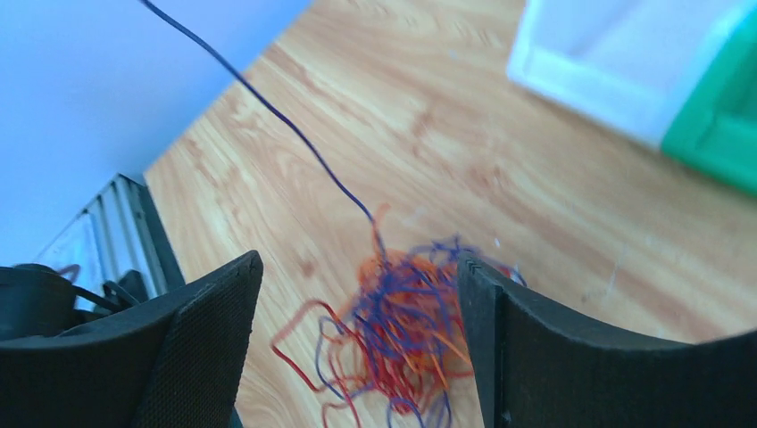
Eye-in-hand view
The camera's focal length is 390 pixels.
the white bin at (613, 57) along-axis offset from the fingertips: 20.1 cm
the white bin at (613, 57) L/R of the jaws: right
